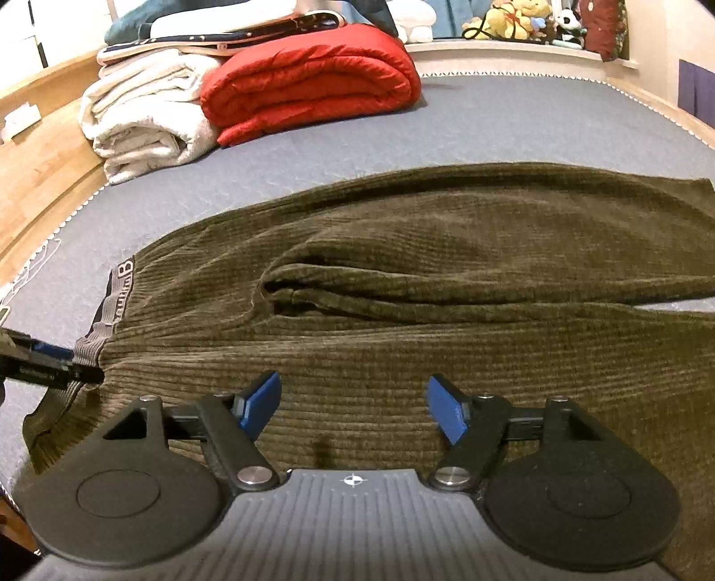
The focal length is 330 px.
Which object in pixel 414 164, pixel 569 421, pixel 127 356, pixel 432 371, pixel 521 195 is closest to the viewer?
pixel 569 421

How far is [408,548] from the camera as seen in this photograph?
40 mm

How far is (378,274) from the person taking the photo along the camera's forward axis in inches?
10.26

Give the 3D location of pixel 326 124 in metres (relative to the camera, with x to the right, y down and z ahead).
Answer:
(-0.080, -0.446, 0.764)

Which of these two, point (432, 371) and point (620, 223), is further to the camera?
point (620, 223)

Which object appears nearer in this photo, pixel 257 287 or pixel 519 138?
pixel 257 287

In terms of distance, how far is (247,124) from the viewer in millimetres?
788

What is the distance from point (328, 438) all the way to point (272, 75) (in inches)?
31.94

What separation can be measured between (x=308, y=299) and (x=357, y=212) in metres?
0.152

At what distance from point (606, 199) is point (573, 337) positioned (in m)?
0.234

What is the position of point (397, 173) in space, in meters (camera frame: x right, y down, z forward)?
(0.048, -0.154, 0.383)

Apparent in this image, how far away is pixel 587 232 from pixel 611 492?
317 mm

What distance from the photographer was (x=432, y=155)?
487mm

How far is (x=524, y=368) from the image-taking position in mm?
201

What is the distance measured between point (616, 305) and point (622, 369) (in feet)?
0.227

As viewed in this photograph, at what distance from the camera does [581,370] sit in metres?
0.191

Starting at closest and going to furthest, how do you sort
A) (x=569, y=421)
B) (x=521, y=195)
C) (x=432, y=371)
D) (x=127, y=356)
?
1. (x=569, y=421)
2. (x=432, y=371)
3. (x=127, y=356)
4. (x=521, y=195)

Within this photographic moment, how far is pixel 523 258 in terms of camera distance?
0.275 m

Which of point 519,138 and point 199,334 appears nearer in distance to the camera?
point 199,334

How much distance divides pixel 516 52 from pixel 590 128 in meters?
0.721

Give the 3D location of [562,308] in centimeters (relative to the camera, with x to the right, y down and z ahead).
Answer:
(15.4, 0.6, 21.8)

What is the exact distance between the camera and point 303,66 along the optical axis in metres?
0.640

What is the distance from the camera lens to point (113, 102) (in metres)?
0.748
